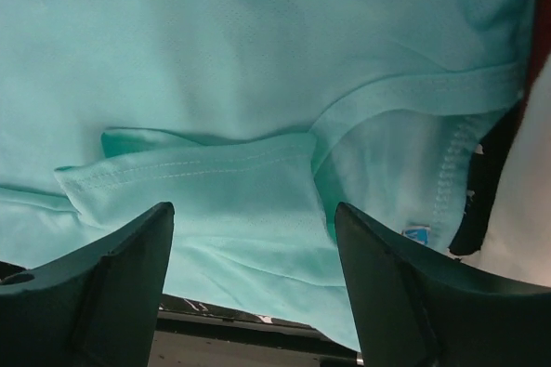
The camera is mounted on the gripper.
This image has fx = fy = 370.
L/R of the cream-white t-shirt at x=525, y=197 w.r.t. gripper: right
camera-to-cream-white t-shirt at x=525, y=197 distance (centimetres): 11.7
